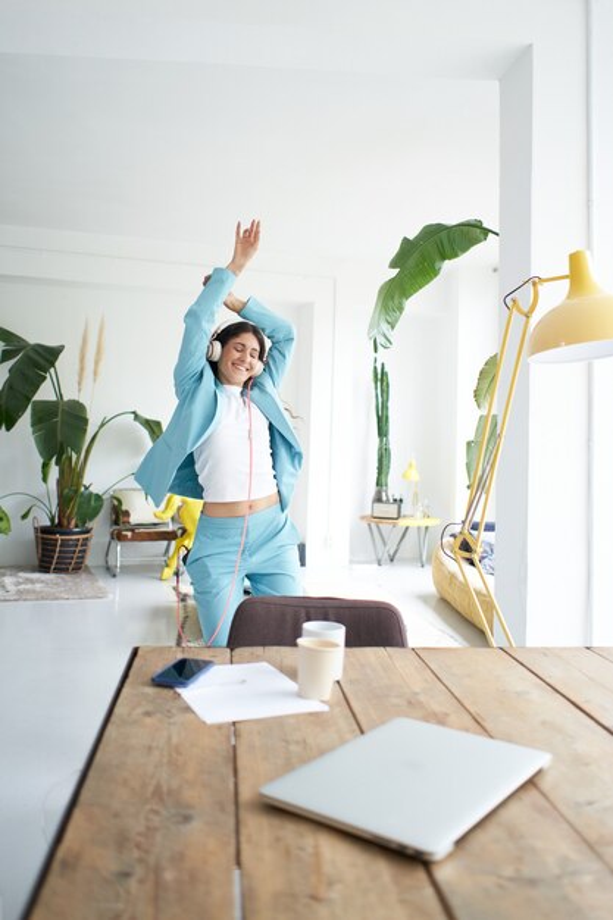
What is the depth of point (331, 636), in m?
1.275
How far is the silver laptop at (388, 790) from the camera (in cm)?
79.6
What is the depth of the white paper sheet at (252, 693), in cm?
112.2
